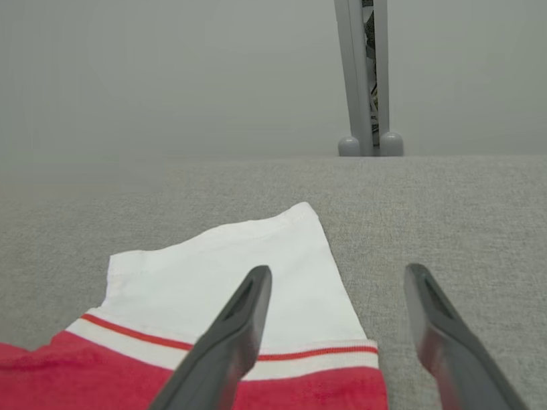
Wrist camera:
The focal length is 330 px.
How far off is the grey post near 355,65 from whoever took this picture in inches? Leave out the unit.
20.0
How much distance separates the camera from the surface at 473,190 in inches? Leave out the unit.
8.8
Answer this for the image: the surface at 159,103 closer to the camera than the surface at 63,190? Reply YES or NO.
NO.
